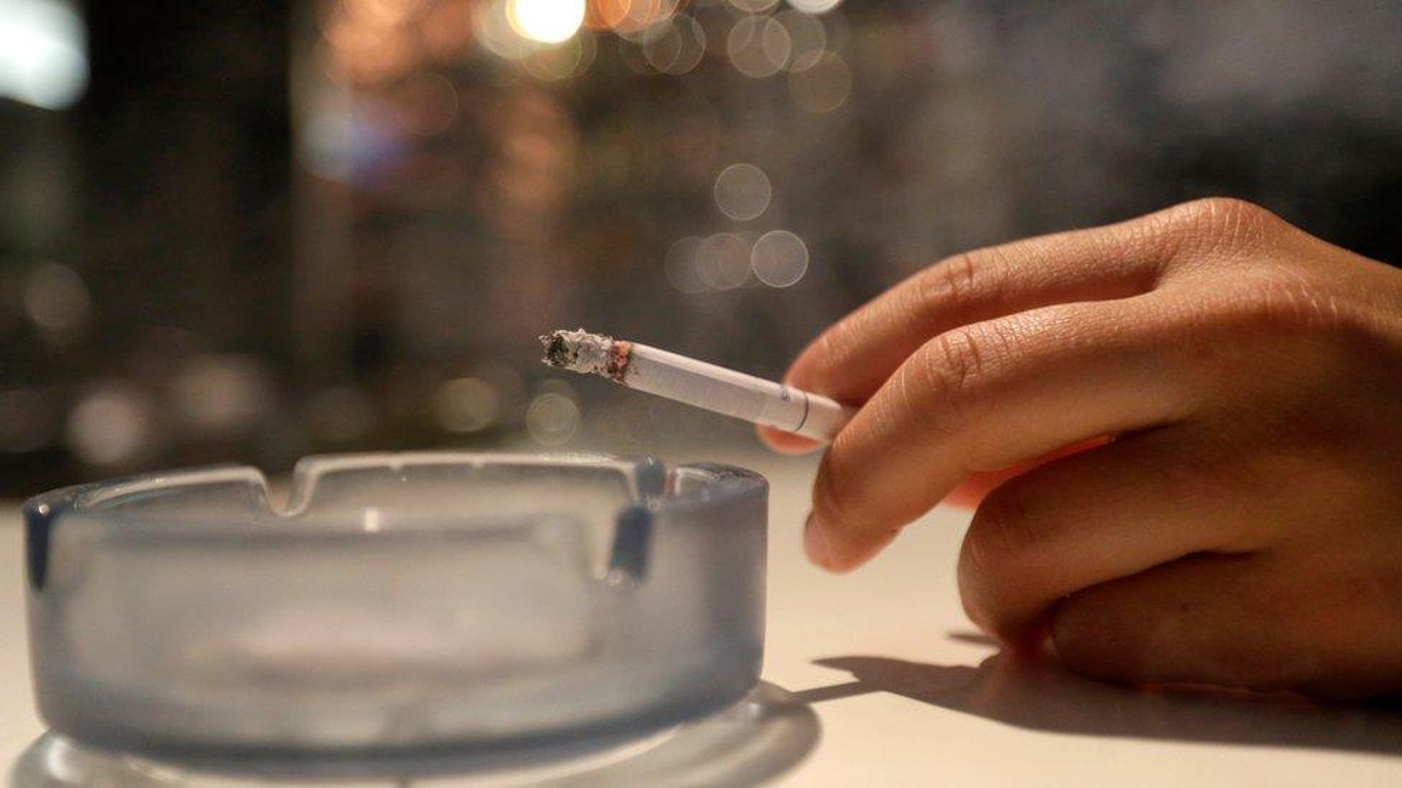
Operator: Give an estimate of the distance between the cigarette ash near 586,353 and pixel 1309,352. (Unit: inches) Roughly is fine.
Robot: 5 inches
Operator: Give an estimate of the distance between the glass ashtray near 392,607 and pixel 1256,501. (Unit: inches) Roughly is fine.
Robot: 6 inches
Operator: Give an estimate of the distance between pixel 951,402 and pixel 697,582. (Unit: inches) Roughly is fine.
Robot: 2 inches
Operator: Between the glass ashtray near 392,607 and pixel 1256,501, which is nearer the lens?
Robot: the glass ashtray near 392,607
Operator: In this picture, how far from the camera is the cigarette ash (inches)? Roughly is fine.
Robot: 12 inches
Operator: Checking: how far is pixel 1309,352 from my camera right now (inches)? Roughly is fine.
Robot: 12 inches
